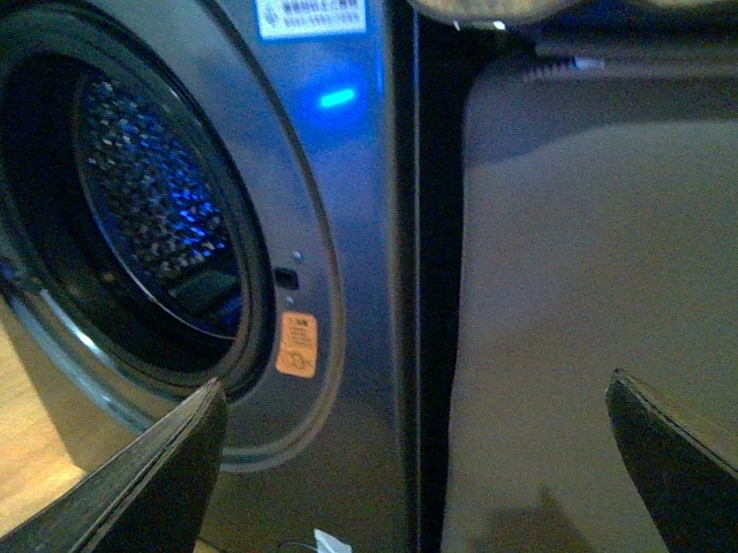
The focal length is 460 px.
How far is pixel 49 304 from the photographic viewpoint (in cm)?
55.1

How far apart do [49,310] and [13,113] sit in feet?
0.77

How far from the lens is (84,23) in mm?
317

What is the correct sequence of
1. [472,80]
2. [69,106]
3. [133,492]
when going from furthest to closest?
[69,106], [472,80], [133,492]

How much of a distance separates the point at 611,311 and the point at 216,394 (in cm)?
23.3

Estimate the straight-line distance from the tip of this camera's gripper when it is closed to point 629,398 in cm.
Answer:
4.6

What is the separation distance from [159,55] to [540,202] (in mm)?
254

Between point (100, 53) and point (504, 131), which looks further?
point (100, 53)

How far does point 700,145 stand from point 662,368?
123 millimetres

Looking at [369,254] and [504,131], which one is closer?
[504,131]

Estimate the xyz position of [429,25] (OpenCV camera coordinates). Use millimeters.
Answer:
(31, -132, 234)

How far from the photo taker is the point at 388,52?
225 mm

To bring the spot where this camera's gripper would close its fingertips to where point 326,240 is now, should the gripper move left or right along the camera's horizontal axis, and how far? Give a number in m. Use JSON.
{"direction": "left", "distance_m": 0.036}

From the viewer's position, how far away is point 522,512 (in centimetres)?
36.1

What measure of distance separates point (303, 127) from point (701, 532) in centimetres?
25.0

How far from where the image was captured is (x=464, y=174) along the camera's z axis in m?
0.26

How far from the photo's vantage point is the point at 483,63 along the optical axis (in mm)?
249

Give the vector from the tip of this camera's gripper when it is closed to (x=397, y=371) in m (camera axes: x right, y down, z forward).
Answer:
(0.012, 0.041, 0.227)

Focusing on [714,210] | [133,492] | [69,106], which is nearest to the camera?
[133,492]

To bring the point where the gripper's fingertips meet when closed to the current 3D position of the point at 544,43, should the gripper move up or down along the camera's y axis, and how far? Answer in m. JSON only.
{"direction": "up", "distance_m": 0.132}

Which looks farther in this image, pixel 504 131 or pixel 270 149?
pixel 270 149

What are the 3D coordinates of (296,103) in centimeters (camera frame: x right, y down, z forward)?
(-4.1, -10.2, 26.0)

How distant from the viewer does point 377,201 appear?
0.27 m

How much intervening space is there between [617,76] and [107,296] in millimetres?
587

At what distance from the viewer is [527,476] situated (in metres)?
0.34

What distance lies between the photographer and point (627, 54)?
198mm

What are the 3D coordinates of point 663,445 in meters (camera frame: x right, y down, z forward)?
(0.053, 0.029, 0.082)
